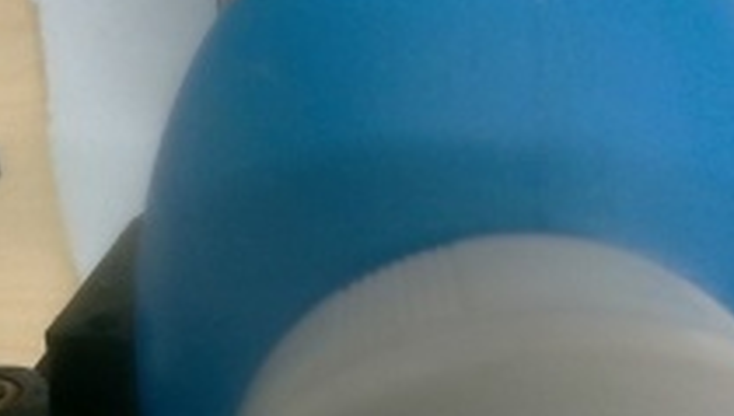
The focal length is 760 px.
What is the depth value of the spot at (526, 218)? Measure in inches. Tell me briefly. Close to 3.1 in.
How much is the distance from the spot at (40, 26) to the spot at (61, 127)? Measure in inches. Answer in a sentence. I get 2.2 in.
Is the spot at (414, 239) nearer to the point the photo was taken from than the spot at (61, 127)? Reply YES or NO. YES
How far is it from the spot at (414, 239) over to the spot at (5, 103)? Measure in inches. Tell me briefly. Just about 16.5 in.
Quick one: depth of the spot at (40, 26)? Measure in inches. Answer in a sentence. I'd say 16.2 in.
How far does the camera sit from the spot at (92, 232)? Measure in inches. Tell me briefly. About 17.5 in from the camera.
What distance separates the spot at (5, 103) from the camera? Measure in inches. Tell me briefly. Somewhere near 17.1 in.
